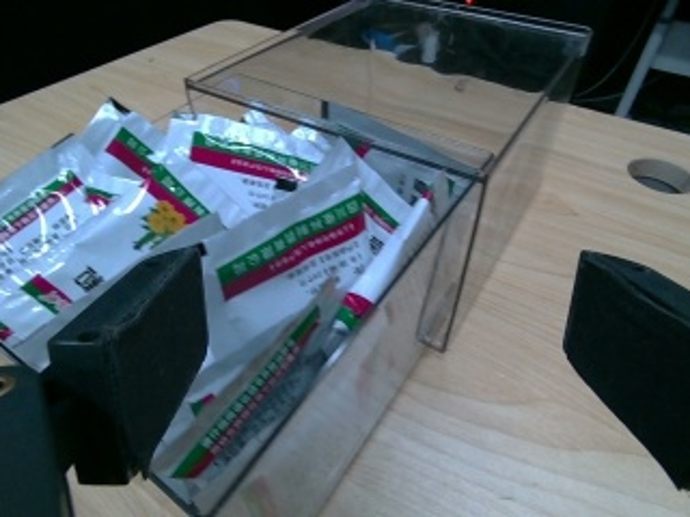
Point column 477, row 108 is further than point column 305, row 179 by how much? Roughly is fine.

Roughly 141 mm.

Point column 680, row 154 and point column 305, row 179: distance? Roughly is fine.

Roughly 359 mm.

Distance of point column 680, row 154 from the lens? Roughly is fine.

Roughly 392 mm.

